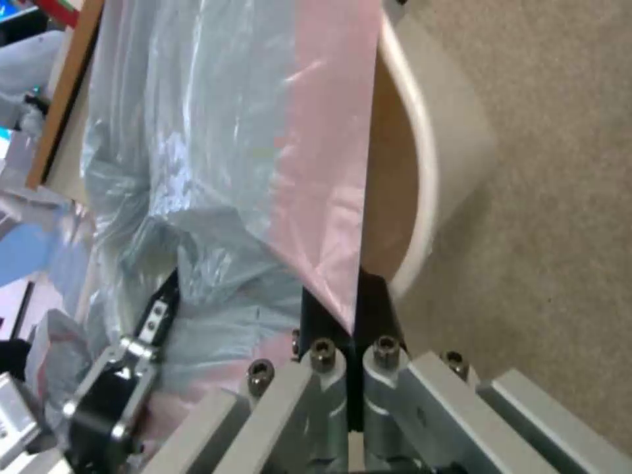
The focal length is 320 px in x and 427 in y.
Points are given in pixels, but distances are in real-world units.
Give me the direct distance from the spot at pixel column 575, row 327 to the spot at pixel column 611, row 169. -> 0.142 m
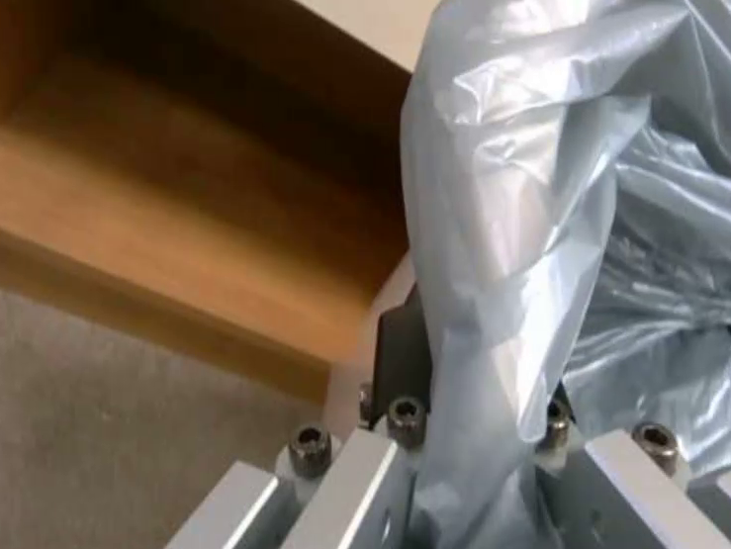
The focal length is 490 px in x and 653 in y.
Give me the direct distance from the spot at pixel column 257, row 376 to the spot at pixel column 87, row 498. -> 0.148 m
